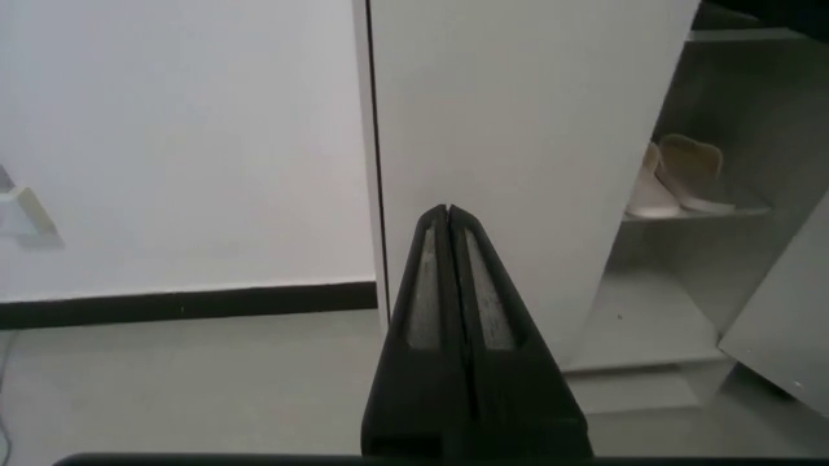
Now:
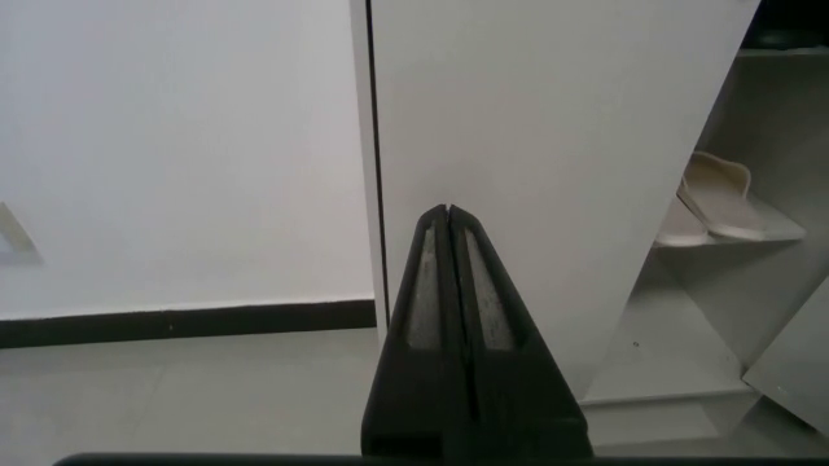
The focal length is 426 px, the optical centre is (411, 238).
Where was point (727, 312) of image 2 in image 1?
[704, 285]
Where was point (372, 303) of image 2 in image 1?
[373, 285]
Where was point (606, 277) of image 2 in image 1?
[585, 244]
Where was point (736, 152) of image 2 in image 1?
[710, 135]
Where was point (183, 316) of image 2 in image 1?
[193, 298]
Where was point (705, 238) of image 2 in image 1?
[677, 211]
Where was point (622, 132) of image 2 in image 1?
[591, 108]
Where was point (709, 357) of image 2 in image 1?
[687, 328]
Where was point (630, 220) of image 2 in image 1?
[603, 190]
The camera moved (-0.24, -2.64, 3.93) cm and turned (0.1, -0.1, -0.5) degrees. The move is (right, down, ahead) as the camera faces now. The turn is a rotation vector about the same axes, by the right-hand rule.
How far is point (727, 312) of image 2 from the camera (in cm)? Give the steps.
Match in image 1: (704, 285)
Lens distortion: small
Without the rotation = (704, 285) rotated by (-0.1, 0.1, 0.5) degrees = (705, 288)
Disparity in y = 288 - 312 = -24 px
Pixels from centre = 288 - 238 = 50 px
Depth = (focal length × move down - pixels from centre × move ahead) / disparity = (426 × (-2.64) - 50 × 3.93) / (-24) = (-1124.64 - 196.5) / (-24) = -1321.14 / (-24) = 55.0 cm
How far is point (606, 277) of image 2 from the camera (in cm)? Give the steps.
Match in image 1: (585, 244)
Lens distortion: small
Without the rotation = (585, 244) rotated by (-0.1, 0.1, 0.5) degrees = (586, 246)
Disparity in y = 246 - 277 = -31 px
Pixels from centre = 246 - 238 = 8 px
Depth = (focal length × move down - pixels from centre × move ahead) / disparity = (426 × (-2.64) - 8 × 3.93) / (-31) = (-1124.64 - 31.44) / (-31) = -1156.08 / (-31) = 37.3 cm
